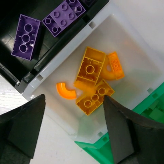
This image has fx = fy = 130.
range to the large brick near x=89, y=68:
20.5 centimeters
straight-line distance the white bin near x=130, y=45 to the large brick near x=89, y=68:
6.5 centimeters
point x=159, y=84 depth from viewpoint:
17.6 centimeters
